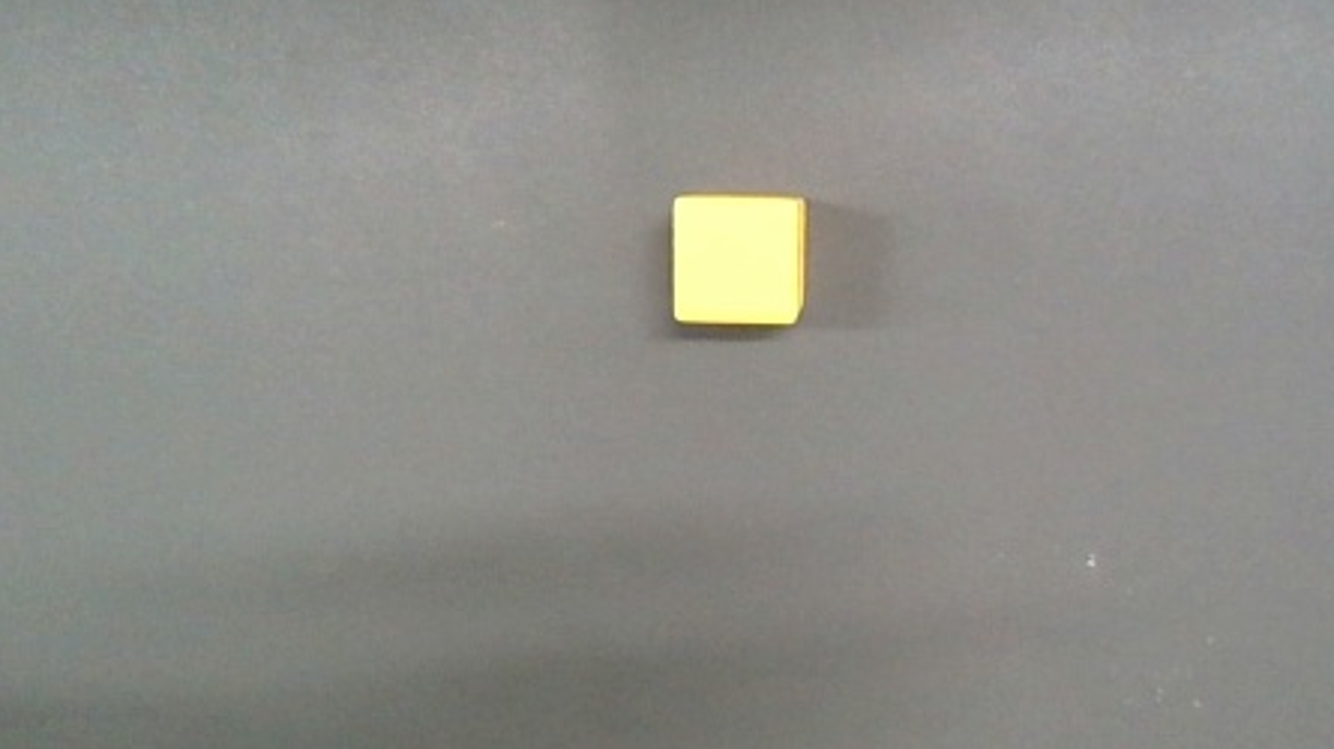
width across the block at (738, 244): 2.0 inches
